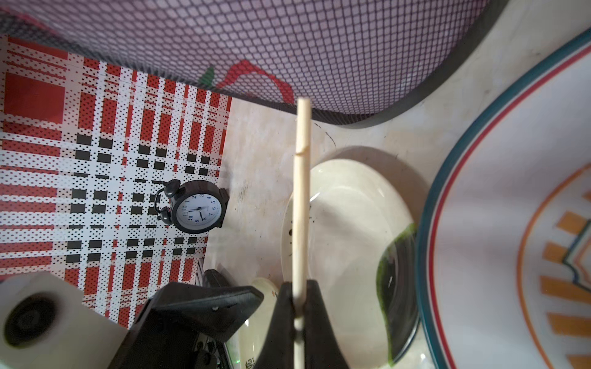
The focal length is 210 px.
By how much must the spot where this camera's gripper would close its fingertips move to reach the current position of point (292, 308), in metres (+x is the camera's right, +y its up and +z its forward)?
(-0.003, 0.003, -0.013)

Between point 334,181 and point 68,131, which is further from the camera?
point 68,131

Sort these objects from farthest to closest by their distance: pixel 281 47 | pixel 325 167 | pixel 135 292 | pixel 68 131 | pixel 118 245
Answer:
pixel 135 292 > pixel 118 245 > pixel 68 131 > pixel 325 167 > pixel 281 47

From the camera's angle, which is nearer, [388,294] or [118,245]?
[388,294]

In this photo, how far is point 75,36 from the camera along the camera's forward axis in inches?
3.65

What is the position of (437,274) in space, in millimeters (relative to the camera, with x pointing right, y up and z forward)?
(75, -46, 110)

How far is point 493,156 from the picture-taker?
9.9 cm

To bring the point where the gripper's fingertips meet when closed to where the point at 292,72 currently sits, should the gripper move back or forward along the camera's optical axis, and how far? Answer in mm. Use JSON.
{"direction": "forward", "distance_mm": 26}

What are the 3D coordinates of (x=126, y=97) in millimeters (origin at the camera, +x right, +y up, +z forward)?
(-379, 173, 456)

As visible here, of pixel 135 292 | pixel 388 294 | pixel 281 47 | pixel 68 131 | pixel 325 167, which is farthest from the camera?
pixel 135 292

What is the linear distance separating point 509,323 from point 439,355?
0.034 m

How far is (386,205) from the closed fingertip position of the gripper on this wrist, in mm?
89

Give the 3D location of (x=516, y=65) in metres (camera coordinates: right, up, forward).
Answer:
(0.113, 0.056, 0.107)

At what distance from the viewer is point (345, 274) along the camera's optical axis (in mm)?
178

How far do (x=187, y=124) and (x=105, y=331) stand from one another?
48.1cm

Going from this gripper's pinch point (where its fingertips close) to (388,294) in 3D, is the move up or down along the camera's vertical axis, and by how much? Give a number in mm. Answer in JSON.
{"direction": "down", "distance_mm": 23}

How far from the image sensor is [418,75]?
12.8 cm

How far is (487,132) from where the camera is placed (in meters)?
0.098

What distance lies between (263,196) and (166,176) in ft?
1.140

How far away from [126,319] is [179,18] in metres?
0.733

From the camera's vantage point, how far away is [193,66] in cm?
11.4

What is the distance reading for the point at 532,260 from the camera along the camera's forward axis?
0.093m

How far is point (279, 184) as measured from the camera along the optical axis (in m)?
0.291

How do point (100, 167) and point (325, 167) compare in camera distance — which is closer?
point (325, 167)

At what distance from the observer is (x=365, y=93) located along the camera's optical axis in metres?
0.141

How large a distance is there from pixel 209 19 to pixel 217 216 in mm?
419

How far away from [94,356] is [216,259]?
0.366m
